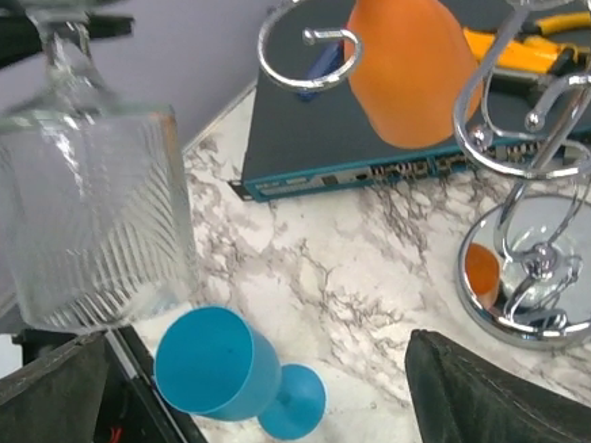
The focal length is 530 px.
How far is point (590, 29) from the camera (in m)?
0.514
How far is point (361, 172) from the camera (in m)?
0.574
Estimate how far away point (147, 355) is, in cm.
61.0
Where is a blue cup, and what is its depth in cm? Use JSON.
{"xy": [218, 371], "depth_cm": 45.0}
